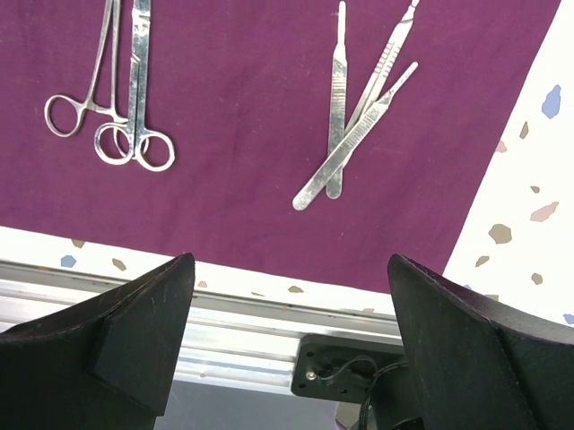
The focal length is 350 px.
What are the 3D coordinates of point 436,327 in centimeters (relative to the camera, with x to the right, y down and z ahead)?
(4.0, 3.0, 9.9)

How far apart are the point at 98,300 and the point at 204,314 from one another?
0.732 ft

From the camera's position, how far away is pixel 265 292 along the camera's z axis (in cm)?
29.7

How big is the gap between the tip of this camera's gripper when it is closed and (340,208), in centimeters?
12.3

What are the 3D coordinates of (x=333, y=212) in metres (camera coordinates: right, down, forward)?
(0.029, -0.006, 0.265)

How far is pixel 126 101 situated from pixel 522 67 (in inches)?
10.24

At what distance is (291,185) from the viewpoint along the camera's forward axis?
257mm

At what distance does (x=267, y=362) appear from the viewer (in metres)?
0.33

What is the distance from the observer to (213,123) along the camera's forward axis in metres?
0.24

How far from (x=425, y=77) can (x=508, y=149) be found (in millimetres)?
81

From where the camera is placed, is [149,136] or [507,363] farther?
[149,136]

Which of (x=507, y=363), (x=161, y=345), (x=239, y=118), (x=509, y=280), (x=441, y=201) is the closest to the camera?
(x=507, y=363)

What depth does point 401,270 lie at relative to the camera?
13.1 centimetres

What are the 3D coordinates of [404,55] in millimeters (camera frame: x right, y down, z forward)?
(70, -104, 221)

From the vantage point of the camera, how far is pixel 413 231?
27.2cm

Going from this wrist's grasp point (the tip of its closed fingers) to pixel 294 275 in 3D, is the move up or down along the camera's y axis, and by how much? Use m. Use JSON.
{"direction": "down", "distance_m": 0.027}

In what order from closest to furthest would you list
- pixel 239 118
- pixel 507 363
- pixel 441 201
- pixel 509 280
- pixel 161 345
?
pixel 507 363, pixel 161 345, pixel 239 118, pixel 441 201, pixel 509 280

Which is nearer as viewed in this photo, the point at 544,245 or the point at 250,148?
the point at 250,148

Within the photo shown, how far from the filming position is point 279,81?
22.8cm

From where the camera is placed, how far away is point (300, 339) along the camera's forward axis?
12.52 inches

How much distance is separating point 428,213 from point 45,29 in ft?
0.93

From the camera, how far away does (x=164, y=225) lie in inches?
10.66

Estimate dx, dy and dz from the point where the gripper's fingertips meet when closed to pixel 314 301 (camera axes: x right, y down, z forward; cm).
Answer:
(1.9, 5.1, 15.2)

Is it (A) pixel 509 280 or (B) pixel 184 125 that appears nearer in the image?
(B) pixel 184 125

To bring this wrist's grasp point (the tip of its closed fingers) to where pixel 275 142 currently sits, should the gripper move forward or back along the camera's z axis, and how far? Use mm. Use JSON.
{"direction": "forward", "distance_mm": 95}

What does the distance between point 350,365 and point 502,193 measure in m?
0.20

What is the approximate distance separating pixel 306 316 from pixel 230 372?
0.10 meters
